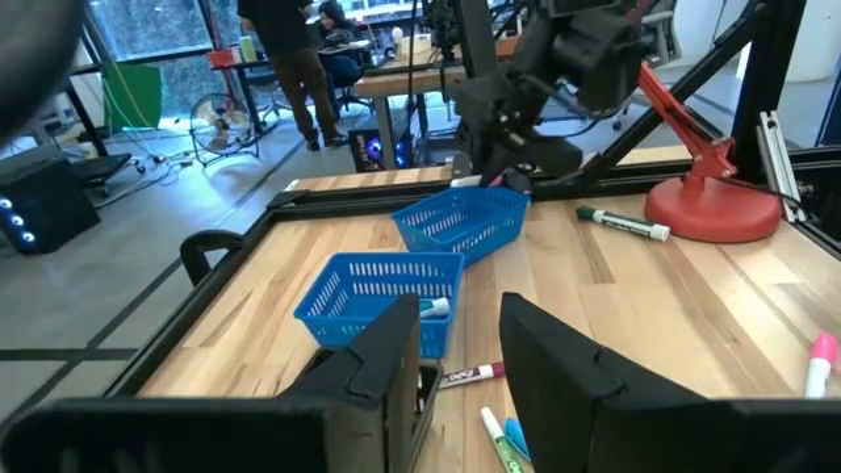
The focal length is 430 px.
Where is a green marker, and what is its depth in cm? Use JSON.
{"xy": [626, 224], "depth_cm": 55.1}
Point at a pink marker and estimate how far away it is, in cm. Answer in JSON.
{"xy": [486, 372], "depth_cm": 37.6}
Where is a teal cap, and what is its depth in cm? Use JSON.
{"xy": [585, 212], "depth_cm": 59.0}
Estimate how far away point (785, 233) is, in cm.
50.4
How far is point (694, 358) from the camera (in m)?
0.365
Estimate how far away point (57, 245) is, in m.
2.973
